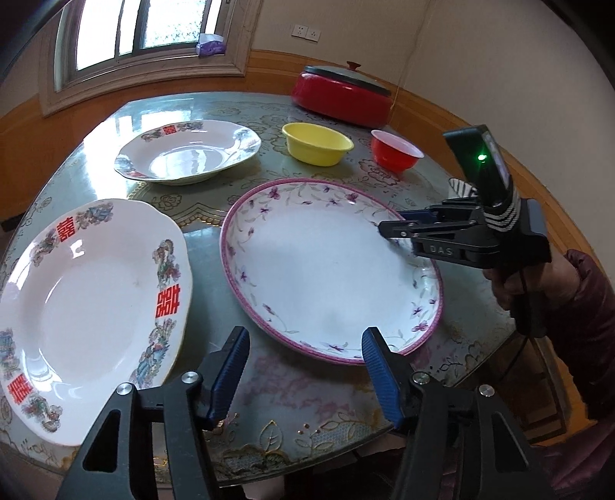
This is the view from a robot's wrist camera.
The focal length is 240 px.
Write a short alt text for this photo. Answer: White decorated plates, small bowls and a red lidded pot on a patterned table, with a hand holding a black gripper at the right.
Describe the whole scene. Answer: Three white plates with colorful decorations sit on a patterned table, along with a yellow bowl, a red bowl and a red pot with a lid. On the right, a person's hand holds a black gripper device over the edge of a plate, and another gripper's jaws show at the bottom. A window is in the wall at the upper left.
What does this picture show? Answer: It shows a tabletop with decorated plates, two small bowls and a red pot, with a hand-held gripper reaching in from the right.
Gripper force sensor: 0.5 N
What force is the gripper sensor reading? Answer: 0.5 N
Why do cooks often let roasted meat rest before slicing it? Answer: Resting helps the meat keep more of its juices when it is cut.
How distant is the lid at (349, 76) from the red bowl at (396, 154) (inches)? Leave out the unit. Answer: 13.4
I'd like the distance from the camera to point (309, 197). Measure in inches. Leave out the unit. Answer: 10.0
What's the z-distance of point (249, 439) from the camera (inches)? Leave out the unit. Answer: 4.6
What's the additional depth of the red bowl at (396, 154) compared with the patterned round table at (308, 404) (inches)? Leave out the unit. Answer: 9.5
